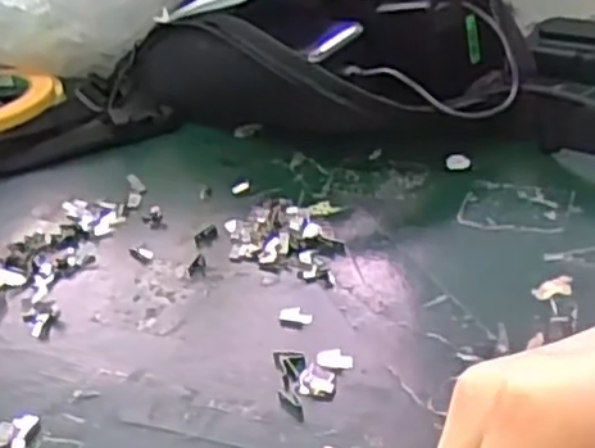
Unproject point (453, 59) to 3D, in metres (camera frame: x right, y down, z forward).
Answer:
(0.096, -0.101, 0.538)

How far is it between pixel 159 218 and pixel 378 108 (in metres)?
0.14

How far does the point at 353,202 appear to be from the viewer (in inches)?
18.85

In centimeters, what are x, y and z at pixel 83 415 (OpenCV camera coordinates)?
(-8.8, 7.9, 35.9)

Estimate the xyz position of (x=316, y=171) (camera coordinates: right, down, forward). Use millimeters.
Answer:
(11, -31, 510)

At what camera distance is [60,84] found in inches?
25.21

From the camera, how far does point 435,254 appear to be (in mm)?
422

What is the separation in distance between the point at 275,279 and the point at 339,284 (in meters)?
0.03

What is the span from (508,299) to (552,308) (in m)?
0.02

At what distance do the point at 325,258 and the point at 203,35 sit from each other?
0.641 ft

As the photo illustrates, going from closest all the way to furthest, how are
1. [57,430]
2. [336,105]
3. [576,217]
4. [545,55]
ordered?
[57,430]
[576,217]
[336,105]
[545,55]

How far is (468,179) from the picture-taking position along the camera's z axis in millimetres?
480

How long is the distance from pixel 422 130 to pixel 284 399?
22.0 cm

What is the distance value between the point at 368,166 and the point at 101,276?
0.17 metres

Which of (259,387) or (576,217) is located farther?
(576,217)

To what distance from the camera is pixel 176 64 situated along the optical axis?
58.8 centimetres

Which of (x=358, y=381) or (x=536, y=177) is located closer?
(x=358, y=381)

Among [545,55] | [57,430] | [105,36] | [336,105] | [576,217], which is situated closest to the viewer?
[57,430]

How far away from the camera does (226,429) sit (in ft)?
1.12

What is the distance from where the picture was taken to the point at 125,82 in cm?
62.4

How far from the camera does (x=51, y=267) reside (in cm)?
46.1

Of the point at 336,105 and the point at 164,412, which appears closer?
the point at 164,412

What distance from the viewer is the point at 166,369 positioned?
0.38 meters
